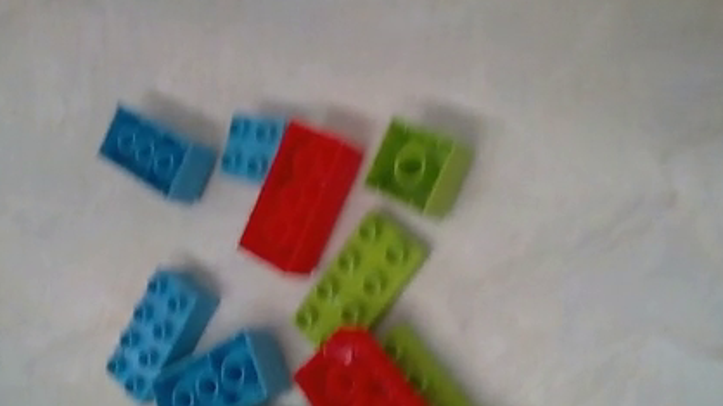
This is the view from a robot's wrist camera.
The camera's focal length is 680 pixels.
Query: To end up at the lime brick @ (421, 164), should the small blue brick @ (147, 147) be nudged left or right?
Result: right
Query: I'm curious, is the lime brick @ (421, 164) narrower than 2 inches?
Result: yes
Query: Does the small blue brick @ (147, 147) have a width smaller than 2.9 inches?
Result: yes
